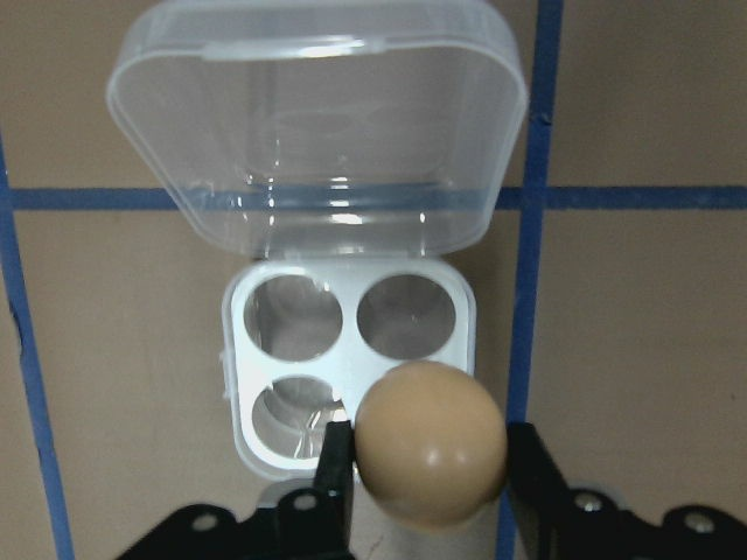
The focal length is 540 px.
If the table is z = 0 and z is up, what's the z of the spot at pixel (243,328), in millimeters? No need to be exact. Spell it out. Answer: thirty-two millimetres
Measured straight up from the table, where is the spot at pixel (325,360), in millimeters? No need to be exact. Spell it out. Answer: twenty-eight millimetres
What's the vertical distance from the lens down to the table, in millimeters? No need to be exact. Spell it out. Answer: two hundred thirty-two millimetres
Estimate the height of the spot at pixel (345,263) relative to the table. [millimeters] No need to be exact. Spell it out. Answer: thirty-one millimetres
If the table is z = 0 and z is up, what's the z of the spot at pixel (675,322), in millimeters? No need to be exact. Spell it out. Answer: zero millimetres
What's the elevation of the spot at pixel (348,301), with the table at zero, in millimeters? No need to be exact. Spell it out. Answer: thirty-two millimetres
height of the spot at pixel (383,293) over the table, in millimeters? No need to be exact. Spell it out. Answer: fifteen millimetres
